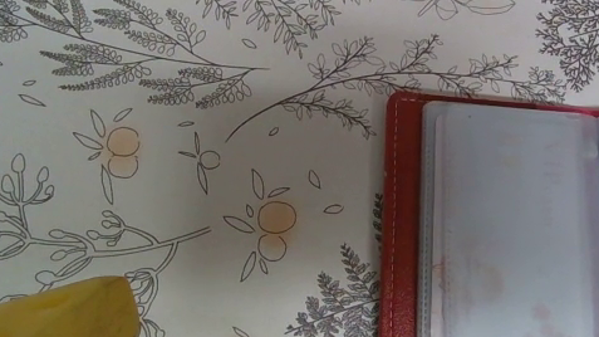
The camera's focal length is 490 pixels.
**Question:** Work out how far the gripper fingertips are from the card holder at (x=515, y=243).
**Answer:** 0.091m

